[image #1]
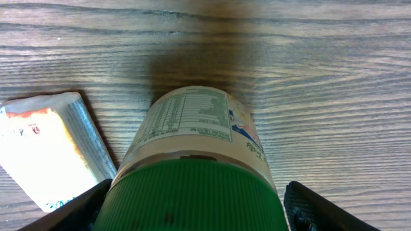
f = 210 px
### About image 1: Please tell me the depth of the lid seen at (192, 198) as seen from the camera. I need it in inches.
2.2 inches

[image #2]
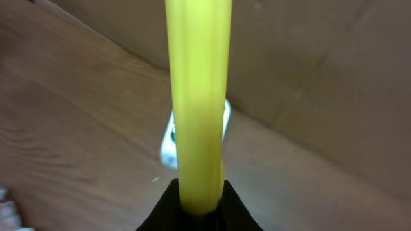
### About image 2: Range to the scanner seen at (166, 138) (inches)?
12.7 inches

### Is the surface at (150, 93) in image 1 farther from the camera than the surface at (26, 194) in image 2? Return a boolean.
false

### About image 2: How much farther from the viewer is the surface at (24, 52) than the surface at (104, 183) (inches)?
4.7 inches

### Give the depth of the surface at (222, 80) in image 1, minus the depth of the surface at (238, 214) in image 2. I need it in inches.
2.1 inches

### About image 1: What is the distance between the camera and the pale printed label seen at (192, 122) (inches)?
3.3 inches

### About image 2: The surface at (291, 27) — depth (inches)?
9.4 inches

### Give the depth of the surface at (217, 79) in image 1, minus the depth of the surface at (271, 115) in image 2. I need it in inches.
-10.5 inches

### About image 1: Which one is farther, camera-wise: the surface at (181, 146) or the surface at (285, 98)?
the surface at (285, 98)

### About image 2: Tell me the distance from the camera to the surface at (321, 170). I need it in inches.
15.0 inches

